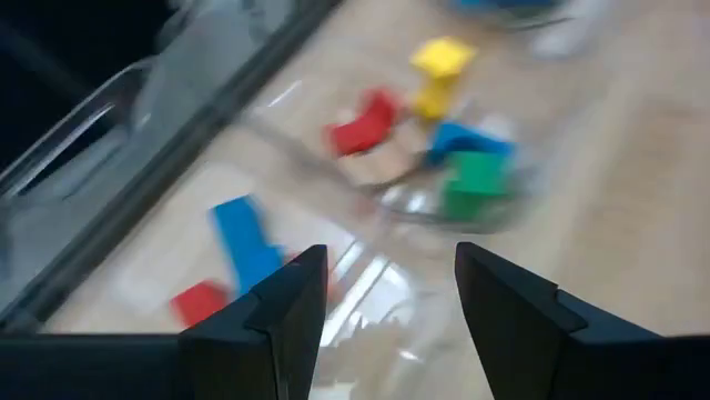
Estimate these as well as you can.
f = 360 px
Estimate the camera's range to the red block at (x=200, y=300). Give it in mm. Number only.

251

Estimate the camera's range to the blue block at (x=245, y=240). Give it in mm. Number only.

275

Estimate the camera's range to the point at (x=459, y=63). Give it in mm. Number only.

267

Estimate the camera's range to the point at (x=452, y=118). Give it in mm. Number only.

327

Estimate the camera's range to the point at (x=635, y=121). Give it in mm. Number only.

316

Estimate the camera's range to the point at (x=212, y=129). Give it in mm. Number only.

327

